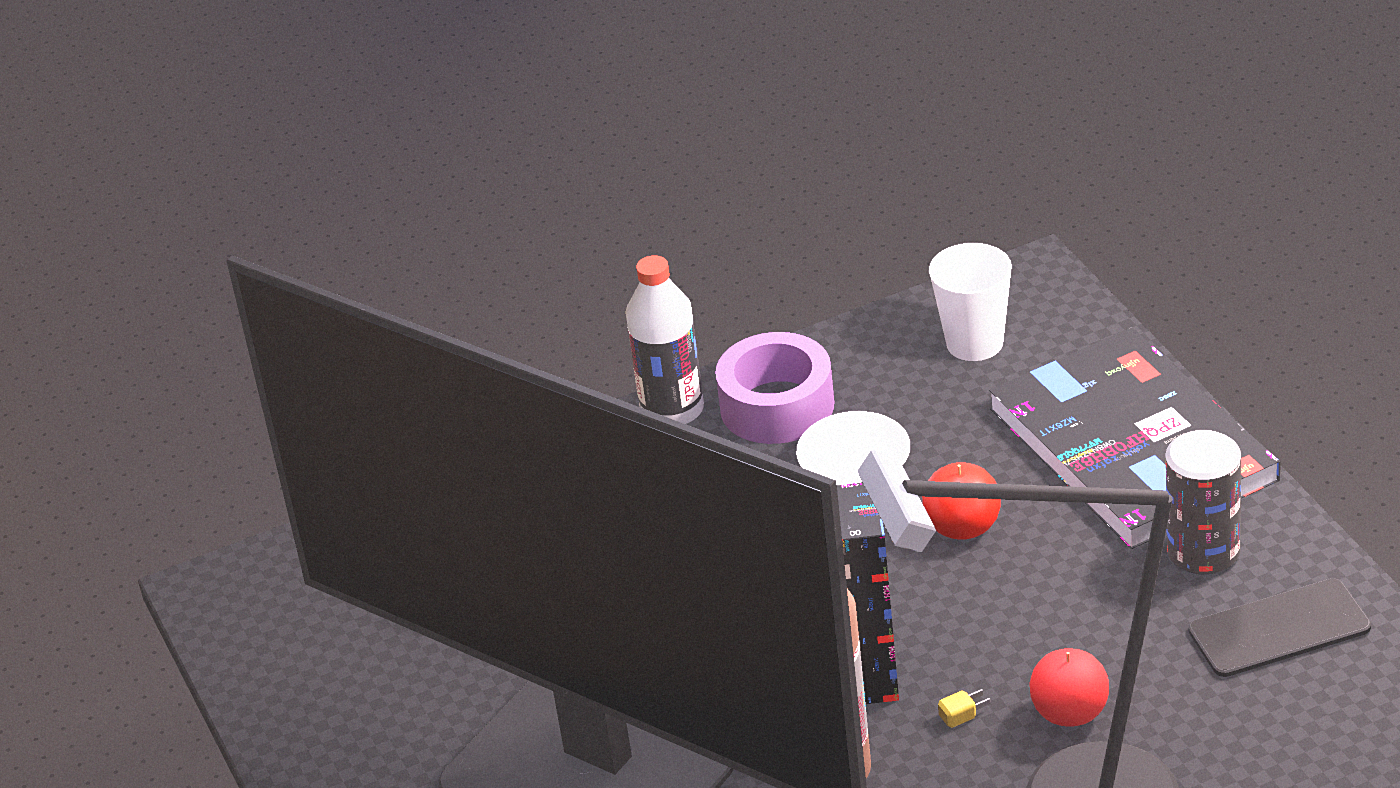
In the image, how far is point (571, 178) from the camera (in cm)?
484.4

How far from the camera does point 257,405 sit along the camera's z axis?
451.1cm

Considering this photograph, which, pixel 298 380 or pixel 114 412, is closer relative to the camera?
pixel 298 380

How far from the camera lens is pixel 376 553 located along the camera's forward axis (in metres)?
2.832

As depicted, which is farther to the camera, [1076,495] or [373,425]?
[373,425]

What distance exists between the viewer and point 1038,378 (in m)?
3.164

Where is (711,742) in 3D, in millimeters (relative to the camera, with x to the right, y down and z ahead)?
(9, 286, 2702)

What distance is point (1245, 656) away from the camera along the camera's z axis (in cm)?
287.3

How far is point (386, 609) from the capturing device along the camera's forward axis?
287.7cm

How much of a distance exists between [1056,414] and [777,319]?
144.4 cm

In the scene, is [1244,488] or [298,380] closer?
[298,380]

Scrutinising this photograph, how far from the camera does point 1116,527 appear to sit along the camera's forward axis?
301.8 centimetres

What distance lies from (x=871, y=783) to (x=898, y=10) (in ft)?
8.104

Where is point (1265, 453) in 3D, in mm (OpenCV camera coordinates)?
(523, 55, 3048)

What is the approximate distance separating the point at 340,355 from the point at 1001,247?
2064mm

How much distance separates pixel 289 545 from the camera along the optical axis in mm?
3125

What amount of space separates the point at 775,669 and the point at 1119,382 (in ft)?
2.274

